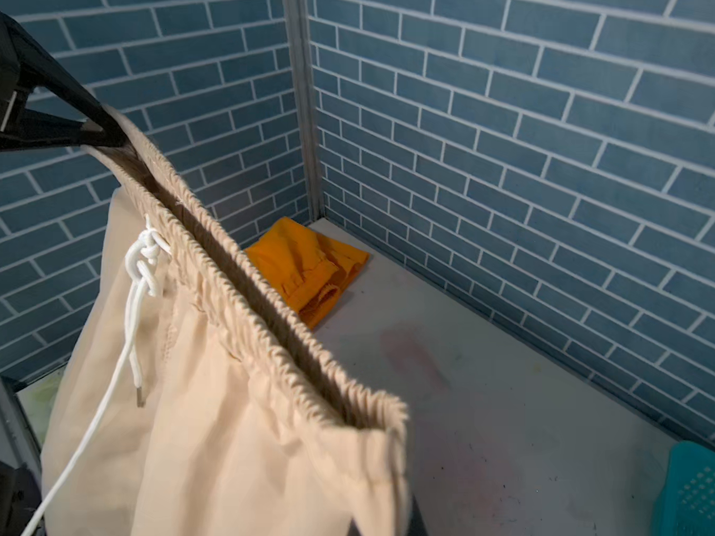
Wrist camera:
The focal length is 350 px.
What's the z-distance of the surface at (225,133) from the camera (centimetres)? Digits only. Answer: 77.2
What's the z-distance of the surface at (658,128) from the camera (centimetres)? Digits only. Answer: 42.9
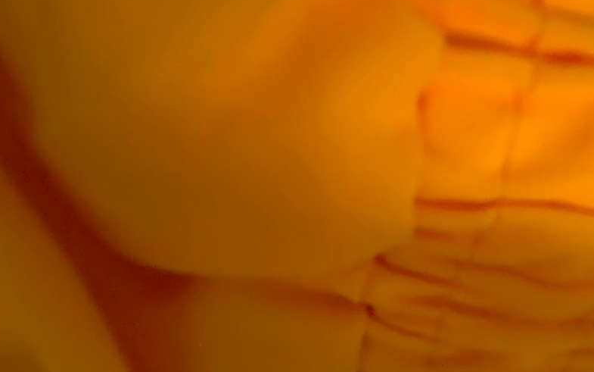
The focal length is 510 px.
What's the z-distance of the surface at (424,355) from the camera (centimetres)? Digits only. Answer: 7.6
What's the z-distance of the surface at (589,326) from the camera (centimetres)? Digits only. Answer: 7.5
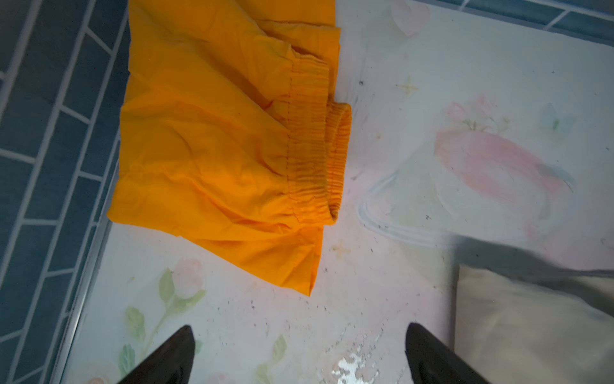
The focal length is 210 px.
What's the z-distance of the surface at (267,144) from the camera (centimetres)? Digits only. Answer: 22.6
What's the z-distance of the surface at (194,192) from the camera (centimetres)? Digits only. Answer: 23.5
